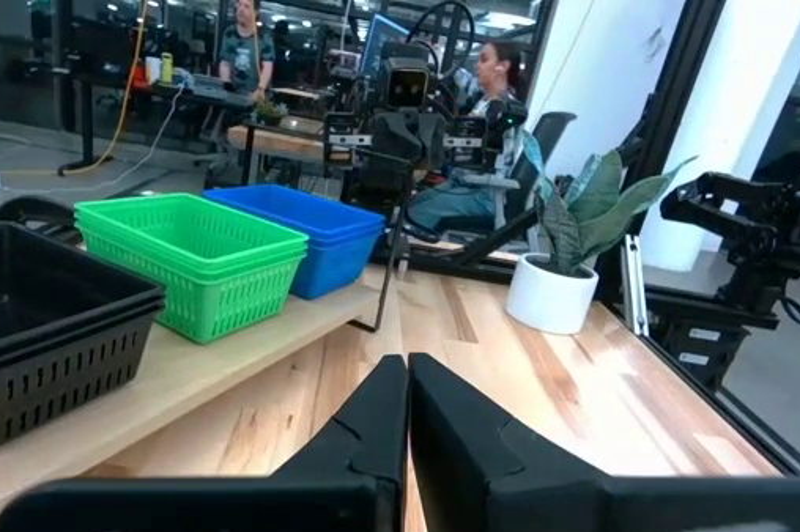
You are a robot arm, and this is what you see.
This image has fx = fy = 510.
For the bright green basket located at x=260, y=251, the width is 168 millimetres.
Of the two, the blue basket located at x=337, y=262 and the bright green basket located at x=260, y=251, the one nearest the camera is the bright green basket.
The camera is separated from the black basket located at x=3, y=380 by 229 millimetres.
